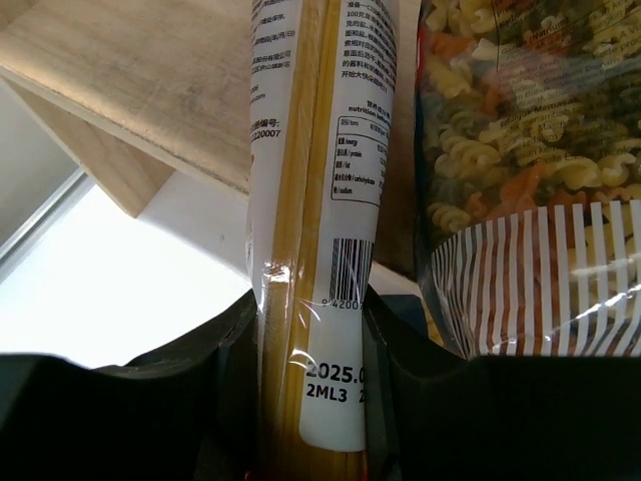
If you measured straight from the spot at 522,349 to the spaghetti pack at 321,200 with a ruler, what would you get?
6.6 cm.
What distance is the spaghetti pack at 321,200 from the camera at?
11.8 cm.
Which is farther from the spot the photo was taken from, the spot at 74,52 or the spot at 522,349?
The spot at 74,52.
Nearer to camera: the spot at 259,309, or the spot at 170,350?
The spot at 170,350.
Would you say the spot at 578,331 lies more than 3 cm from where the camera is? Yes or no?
Yes.
